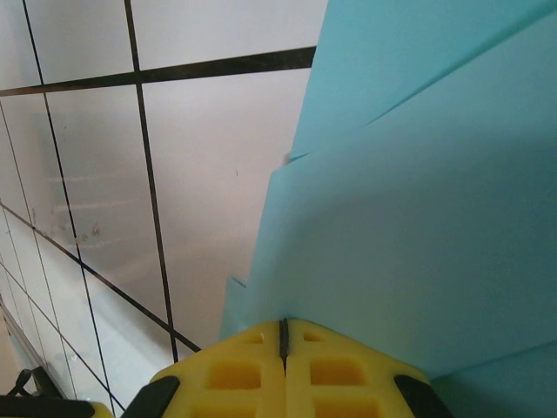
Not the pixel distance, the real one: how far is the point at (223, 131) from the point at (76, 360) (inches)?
Around 11.4 inches
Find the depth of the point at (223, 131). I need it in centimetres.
Around 9.2 centimetres
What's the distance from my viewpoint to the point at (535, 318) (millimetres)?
Around 53 millimetres
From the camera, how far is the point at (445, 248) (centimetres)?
Around 6.0 centimetres
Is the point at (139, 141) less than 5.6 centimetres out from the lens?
No
